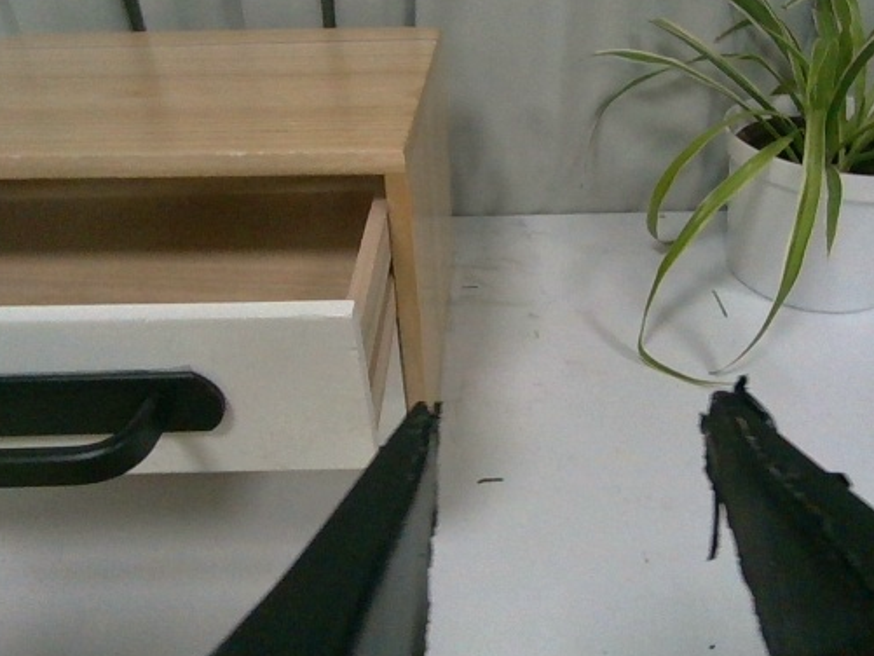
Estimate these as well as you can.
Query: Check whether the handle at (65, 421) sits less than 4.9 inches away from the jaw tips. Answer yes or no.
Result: No.
